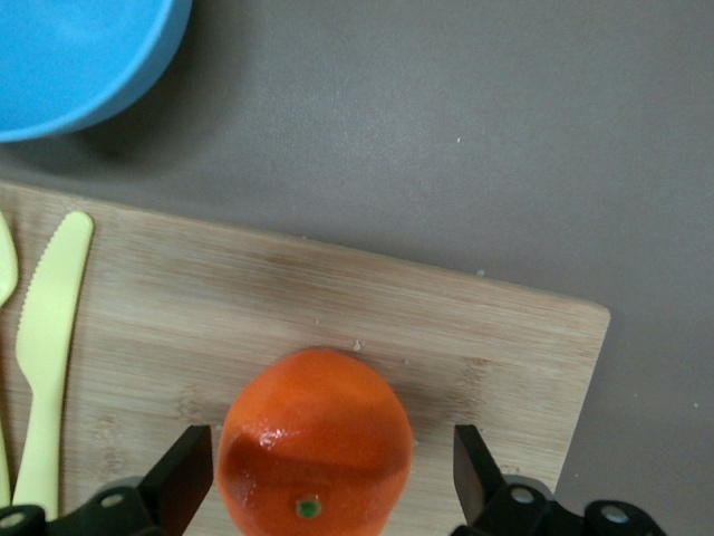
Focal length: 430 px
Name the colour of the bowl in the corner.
Bright blue
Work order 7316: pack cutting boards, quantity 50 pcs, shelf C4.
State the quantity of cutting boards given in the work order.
The work order gives a quantity of 50 pcs.
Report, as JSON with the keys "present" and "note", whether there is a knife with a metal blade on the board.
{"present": false, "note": "The knife on the board looks like plastic, not metal, and is a pale yellow-green all over."}
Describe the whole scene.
A wooden board lies on a grey surface, with a round orange fruit and pale yellow-green plastic utensils, including a serrated knife, on it. Part of a blue bowl shows in the top left corner. Two black gripper fingers reach in from the bottom edge, on either side of the fruit.
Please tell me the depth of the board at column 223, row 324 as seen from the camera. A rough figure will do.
I'd say 7 in.
